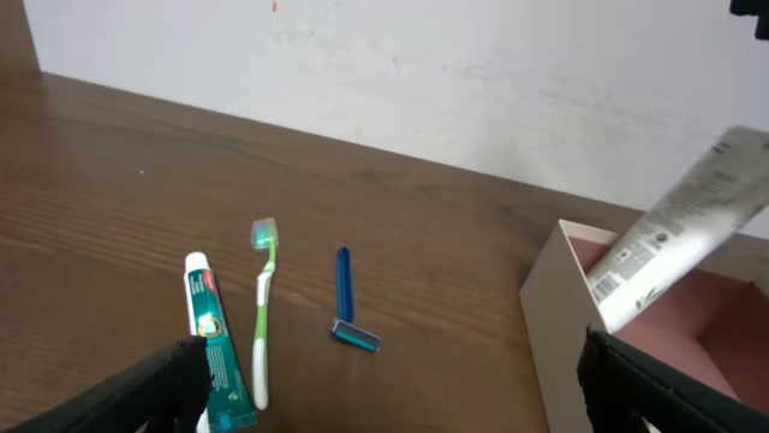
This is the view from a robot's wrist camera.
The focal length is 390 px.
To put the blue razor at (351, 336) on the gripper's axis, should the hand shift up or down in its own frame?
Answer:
down
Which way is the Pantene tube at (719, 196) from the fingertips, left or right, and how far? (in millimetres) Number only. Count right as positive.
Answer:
+196
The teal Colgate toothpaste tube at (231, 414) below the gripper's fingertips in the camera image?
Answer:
yes
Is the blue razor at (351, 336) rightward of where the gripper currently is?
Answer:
no
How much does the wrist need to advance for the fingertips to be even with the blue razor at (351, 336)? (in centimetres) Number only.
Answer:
15.5
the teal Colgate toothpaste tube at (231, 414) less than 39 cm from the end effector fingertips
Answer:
yes
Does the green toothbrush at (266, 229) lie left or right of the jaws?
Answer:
left
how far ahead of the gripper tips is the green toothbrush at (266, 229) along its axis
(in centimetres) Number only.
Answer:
25.8
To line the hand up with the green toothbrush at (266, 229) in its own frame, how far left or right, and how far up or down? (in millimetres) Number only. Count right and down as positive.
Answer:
[-116, +102]
